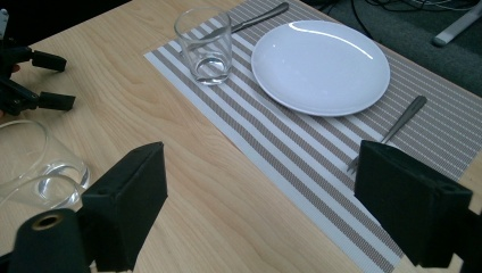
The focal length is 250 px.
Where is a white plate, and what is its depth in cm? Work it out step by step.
Location: (318, 64)
Edges: (250, 61), (389, 74)
Size in the image = √((389 − 250)² + (74 − 61)²) = 140 px
Actual size ≈ 20.1 cm
Depth = focal length × actual size ÷ size in the image = 250 × 20.1 ÷ 140 = 35.9 cm
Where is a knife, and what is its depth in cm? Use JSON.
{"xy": [258, 17], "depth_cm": 44.9}
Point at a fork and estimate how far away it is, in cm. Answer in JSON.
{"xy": [391, 130], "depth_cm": 31.8}
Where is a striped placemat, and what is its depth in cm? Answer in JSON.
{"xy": [296, 149], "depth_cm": 31.2}
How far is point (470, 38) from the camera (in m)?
1.33
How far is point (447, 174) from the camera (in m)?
0.29
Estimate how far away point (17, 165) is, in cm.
26.4
